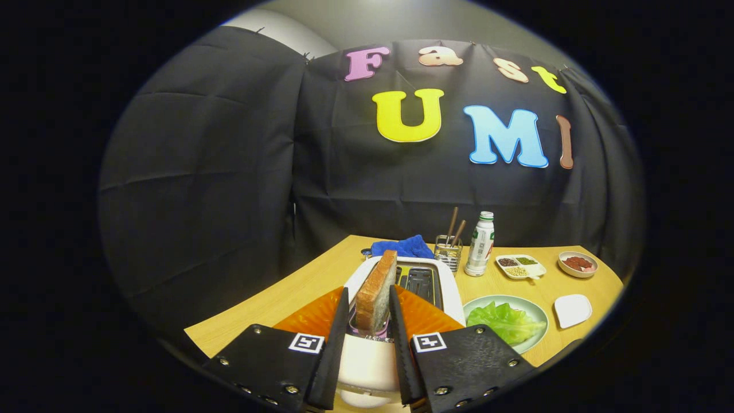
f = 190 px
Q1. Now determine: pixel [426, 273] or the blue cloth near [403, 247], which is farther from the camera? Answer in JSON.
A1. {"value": "blue cloth near [403, 247]"}

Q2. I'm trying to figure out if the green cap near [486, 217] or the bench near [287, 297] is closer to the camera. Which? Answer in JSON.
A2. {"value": "bench"}

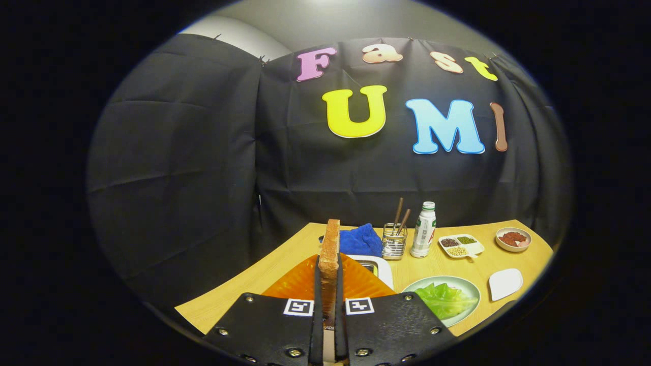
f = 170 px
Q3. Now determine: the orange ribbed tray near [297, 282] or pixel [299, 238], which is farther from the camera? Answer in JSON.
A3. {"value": "pixel [299, 238]"}

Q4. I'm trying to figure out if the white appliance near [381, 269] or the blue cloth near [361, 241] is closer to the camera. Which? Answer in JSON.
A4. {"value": "white appliance"}

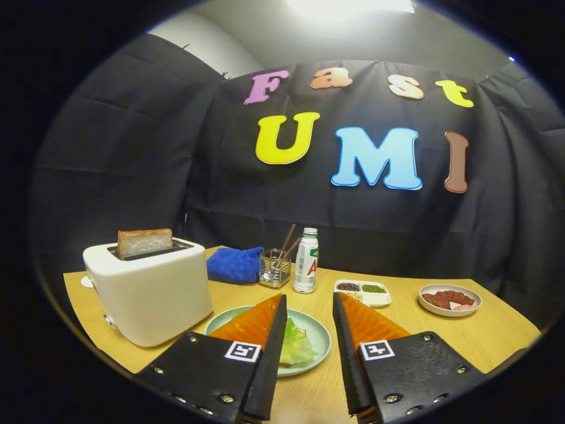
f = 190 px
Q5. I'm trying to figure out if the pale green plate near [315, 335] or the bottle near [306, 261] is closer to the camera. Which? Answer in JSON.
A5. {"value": "pale green plate"}

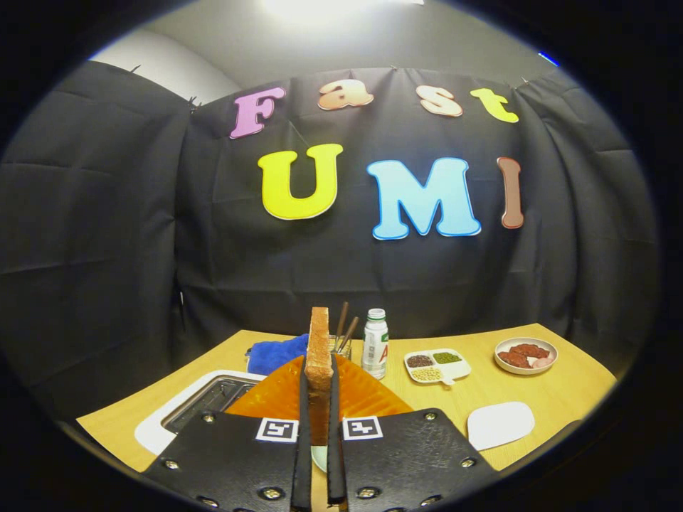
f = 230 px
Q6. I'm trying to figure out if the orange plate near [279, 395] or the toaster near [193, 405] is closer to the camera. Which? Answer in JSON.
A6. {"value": "orange plate"}

